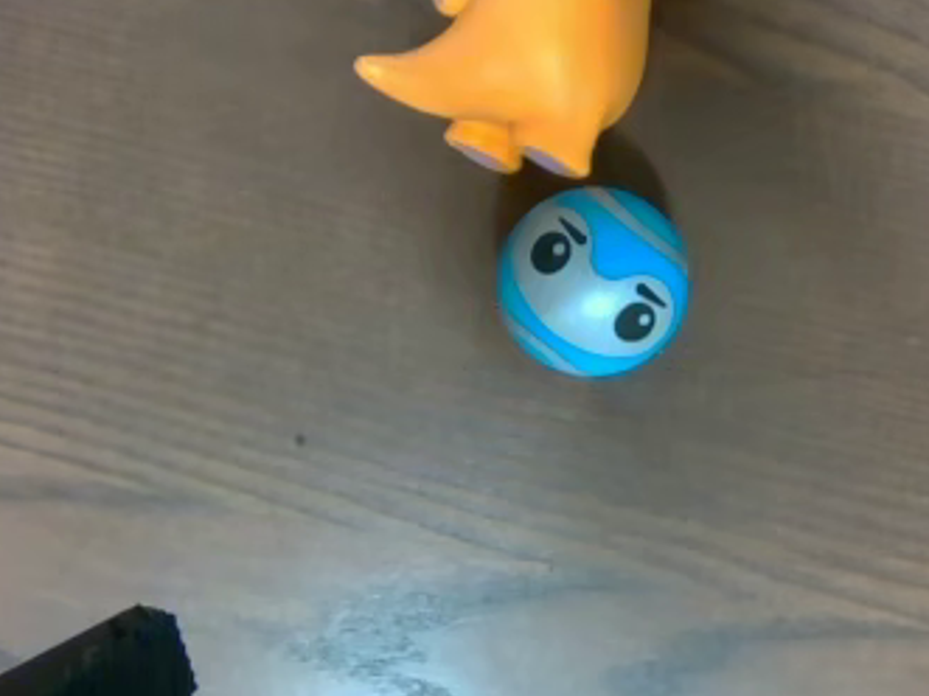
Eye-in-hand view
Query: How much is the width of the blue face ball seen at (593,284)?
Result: 5.4 centimeters
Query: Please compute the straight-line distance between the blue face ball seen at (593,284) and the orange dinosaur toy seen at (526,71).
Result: 6.5 centimeters
